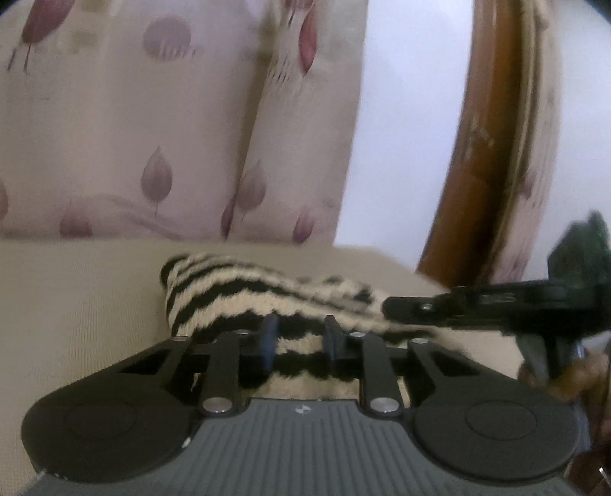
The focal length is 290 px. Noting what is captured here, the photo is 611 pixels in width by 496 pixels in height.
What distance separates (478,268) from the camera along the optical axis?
1157 mm

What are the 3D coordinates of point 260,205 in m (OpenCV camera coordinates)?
(-0.079, -0.078, 0.483)

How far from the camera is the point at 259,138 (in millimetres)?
416

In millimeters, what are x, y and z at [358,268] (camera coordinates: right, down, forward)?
(102, 34, 546)

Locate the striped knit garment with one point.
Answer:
(244,297)

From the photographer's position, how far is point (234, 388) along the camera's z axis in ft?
0.21

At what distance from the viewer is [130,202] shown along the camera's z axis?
0.38m

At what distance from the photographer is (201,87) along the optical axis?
0.36 meters

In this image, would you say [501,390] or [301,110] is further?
[301,110]

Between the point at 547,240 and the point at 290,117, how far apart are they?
5.004 feet

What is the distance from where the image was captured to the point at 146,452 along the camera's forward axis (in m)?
0.04

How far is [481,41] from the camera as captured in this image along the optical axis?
0.66 meters

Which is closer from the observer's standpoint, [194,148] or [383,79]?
[194,148]

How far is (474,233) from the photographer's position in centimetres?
108.4

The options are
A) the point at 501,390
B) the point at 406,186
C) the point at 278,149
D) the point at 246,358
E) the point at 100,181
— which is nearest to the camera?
the point at 501,390

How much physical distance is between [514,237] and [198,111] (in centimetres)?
130.8

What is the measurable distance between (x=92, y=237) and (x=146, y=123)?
19.8 centimetres

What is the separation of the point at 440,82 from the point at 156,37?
722mm
